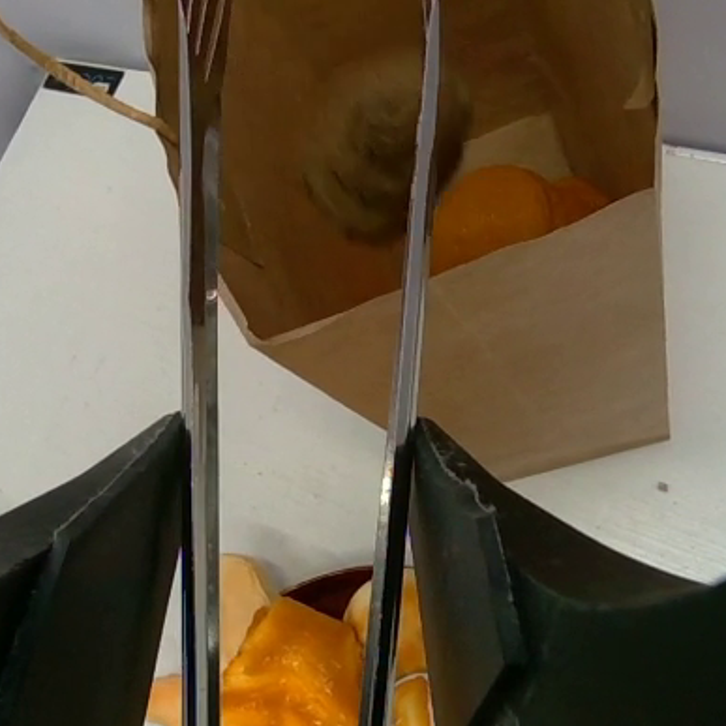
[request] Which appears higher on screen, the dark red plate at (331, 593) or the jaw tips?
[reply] the jaw tips
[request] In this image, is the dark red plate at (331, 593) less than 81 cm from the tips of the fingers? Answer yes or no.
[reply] yes
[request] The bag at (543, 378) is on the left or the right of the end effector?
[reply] right
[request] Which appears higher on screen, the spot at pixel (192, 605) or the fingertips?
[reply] the fingertips
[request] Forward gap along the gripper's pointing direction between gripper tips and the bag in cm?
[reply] 9.7 cm
